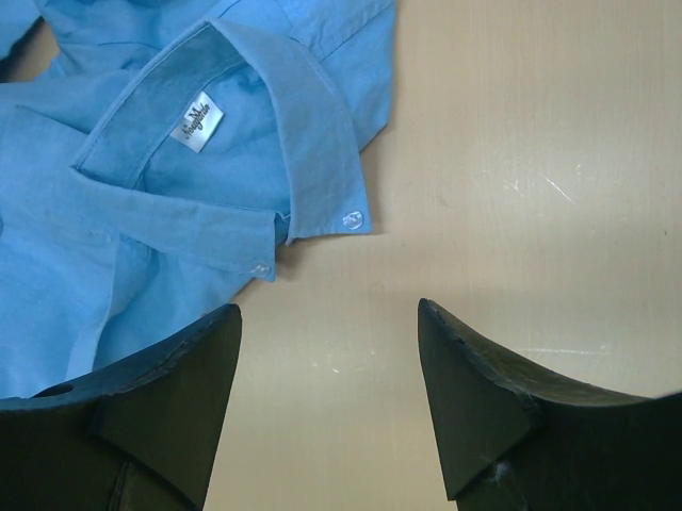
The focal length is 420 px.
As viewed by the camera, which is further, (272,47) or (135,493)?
(272,47)

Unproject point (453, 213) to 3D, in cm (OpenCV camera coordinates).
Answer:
(6.5, -2.6, 24.7)

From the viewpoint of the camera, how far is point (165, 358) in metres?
0.095

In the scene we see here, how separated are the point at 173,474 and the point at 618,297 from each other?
9.28 inches

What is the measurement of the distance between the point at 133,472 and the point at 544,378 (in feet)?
0.253

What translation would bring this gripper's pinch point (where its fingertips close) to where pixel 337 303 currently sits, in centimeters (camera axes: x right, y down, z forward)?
(0.2, 0.9, 11.8)

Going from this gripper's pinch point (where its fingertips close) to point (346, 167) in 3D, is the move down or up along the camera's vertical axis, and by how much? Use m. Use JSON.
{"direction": "up", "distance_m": 0.068}

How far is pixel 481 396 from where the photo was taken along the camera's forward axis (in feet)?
0.271

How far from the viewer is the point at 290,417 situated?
280 millimetres

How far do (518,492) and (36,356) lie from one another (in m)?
0.330

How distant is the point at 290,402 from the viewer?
10.99 inches

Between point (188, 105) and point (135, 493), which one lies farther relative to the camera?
point (188, 105)

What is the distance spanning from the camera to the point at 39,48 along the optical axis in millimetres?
305

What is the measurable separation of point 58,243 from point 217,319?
0.219m

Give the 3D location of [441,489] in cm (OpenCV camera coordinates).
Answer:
(6.1, 14.3, 25.9)

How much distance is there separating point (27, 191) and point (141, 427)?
252mm

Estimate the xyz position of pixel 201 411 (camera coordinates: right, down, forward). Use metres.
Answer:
(-0.036, 0.039, 0.108)

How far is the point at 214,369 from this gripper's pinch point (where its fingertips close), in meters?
0.045

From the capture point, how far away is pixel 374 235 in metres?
0.259

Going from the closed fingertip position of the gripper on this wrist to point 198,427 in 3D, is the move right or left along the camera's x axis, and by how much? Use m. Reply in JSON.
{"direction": "left", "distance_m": 0.031}

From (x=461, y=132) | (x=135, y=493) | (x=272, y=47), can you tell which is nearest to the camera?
(x=135, y=493)

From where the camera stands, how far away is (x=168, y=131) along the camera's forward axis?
0.780 ft

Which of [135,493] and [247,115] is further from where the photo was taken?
[247,115]

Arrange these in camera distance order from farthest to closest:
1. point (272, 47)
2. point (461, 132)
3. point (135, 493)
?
point (461, 132) → point (272, 47) → point (135, 493)

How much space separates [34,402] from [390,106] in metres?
0.231

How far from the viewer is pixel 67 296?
0.291 m

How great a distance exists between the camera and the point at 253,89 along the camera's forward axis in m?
0.230
